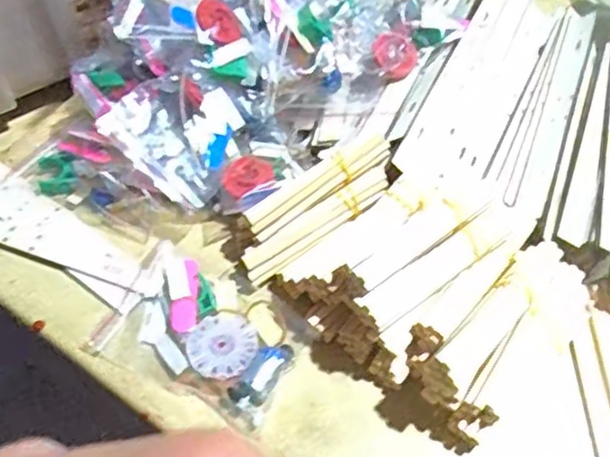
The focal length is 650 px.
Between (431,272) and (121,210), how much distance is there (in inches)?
8.26

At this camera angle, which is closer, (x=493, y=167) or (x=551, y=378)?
(x=551, y=378)

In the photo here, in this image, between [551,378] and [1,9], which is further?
[1,9]

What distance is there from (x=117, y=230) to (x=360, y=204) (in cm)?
16.0

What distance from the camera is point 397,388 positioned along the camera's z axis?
364 millimetres

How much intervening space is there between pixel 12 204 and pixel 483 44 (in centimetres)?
34.4

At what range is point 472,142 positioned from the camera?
431mm

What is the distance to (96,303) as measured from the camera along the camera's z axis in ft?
1.301

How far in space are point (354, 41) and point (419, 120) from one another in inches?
3.13

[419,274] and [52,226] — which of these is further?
[52,226]

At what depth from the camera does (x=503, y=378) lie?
35.1 cm

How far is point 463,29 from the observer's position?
0.475 meters

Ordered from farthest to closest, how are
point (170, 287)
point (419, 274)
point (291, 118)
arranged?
point (291, 118), point (170, 287), point (419, 274)

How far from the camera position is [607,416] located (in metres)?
0.355

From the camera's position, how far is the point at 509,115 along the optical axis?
0.445 meters

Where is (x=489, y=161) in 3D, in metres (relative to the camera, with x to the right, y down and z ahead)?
(0.120, -0.044, 0.425)

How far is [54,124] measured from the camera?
18.81 inches

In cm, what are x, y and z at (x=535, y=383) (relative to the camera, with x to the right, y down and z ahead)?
(12.5, 8.4, 35.5)

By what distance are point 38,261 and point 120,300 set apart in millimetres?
62

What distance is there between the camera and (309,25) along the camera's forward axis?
1.414ft

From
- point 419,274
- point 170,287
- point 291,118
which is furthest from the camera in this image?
point 291,118

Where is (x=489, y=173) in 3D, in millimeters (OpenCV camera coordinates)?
(118, -35, 418)

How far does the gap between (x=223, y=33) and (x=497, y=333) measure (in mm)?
250
